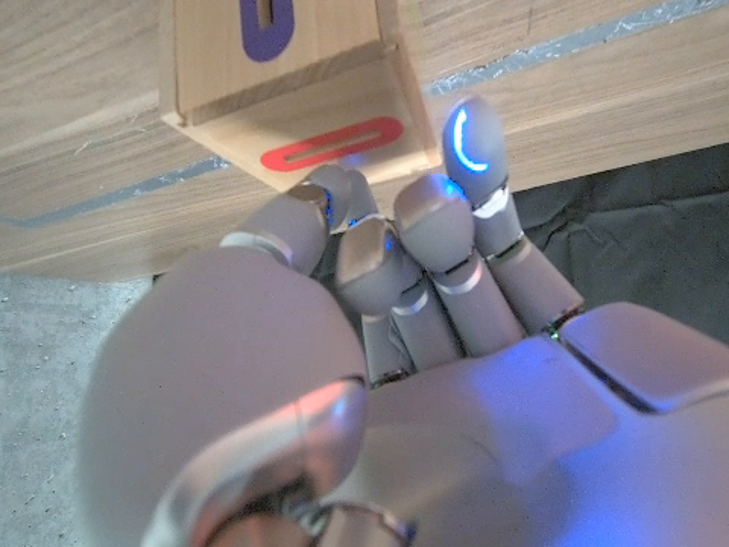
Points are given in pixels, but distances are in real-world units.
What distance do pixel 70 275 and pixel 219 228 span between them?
1.089 feet

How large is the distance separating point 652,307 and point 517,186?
241 mm

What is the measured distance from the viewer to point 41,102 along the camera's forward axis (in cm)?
24.3

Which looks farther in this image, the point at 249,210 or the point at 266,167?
the point at 249,210

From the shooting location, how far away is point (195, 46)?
0.407ft

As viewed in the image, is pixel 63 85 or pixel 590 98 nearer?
pixel 63 85

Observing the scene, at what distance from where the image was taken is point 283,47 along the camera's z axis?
11.4 cm

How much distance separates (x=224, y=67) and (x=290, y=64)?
0.080 feet

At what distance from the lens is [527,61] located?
239 millimetres

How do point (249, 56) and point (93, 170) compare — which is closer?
point (249, 56)

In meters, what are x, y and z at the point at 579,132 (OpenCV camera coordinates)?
(0.230, -0.137, 0.341)

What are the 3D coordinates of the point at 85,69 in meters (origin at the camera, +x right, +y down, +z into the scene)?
(-0.162, -0.110, 0.220)

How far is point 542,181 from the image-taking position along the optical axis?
0.453 meters

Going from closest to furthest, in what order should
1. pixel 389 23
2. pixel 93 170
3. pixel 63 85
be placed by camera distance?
pixel 389 23, pixel 63 85, pixel 93 170

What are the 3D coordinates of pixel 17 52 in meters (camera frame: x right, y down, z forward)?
(-0.186, -0.110, 0.207)

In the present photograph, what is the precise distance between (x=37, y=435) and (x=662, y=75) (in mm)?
931

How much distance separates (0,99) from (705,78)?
20.88 inches

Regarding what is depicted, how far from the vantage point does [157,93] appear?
24.3cm

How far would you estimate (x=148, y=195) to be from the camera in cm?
37.4

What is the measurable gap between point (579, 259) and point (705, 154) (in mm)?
201

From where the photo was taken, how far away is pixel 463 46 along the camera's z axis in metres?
0.224

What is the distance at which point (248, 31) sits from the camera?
0.118 meters

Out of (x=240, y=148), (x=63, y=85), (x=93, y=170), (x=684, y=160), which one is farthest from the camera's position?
(x=684, y=160)
